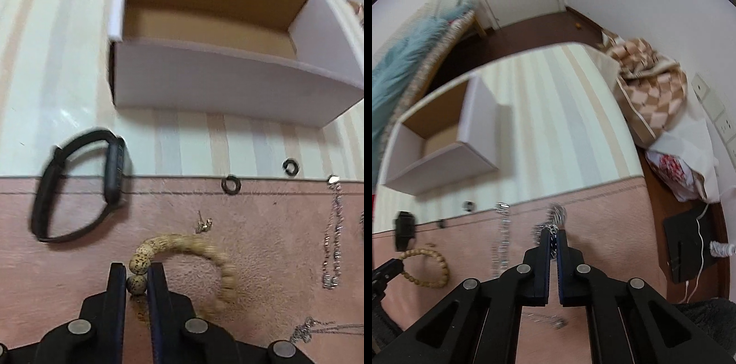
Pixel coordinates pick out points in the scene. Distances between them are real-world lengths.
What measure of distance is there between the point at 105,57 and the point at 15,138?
9.3cm

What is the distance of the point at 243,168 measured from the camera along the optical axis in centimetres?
20.4

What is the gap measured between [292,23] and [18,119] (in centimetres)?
27.3

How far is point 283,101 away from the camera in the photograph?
7.59 inches

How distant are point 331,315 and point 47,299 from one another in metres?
0.215

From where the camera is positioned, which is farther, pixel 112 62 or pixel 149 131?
pixel 149 131

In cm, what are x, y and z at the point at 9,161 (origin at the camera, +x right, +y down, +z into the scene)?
(-11.5, -1.5, 16.7)

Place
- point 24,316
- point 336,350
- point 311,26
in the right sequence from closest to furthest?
point 24,316 < point 336,350 < point 311,26

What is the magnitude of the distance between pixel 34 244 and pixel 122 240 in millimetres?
56

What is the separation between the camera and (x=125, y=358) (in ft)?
0.499

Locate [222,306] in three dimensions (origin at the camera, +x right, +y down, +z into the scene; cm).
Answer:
(2.9, 8.0, 17.4)

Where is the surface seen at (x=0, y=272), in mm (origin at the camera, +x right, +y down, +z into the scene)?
(-113, 57, 147)

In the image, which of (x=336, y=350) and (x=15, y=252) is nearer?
(x=15, y=252)

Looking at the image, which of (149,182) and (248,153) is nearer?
(149,182)

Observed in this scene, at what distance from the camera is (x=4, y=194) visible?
0.528 ft

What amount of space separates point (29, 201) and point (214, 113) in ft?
0.480

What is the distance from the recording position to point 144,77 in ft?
0.532

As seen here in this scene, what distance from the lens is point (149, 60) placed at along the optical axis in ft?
0.480

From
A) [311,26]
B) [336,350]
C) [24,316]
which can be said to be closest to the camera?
[24,316]

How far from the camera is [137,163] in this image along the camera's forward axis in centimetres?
18.7

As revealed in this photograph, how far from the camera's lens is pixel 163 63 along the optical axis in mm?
149

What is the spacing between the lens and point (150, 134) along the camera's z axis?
19.5cm

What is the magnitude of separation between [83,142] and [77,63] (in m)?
0.080
